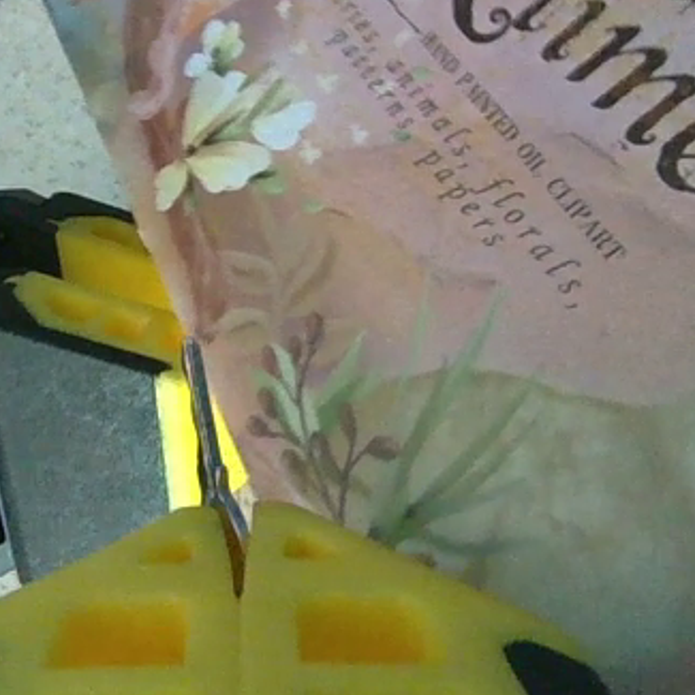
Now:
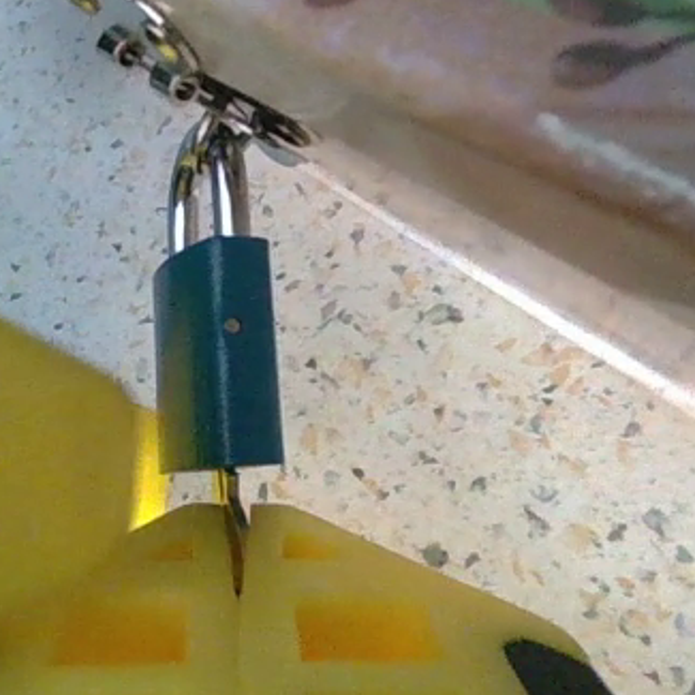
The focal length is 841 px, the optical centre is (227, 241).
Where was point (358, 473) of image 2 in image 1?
hidden
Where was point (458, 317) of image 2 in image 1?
hidden
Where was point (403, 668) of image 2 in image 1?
on the gripper
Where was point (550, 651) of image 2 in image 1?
on the gripper
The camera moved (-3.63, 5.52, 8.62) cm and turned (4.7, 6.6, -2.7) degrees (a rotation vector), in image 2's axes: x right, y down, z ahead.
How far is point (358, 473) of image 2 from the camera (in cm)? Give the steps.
In image 1: hidden, so can't triangulate
Depth by eye ~ 13.3 cm
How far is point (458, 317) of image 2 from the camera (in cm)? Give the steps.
In image 1: hidden, so can't triangulate
Depth by eye ~ 13.3 cm
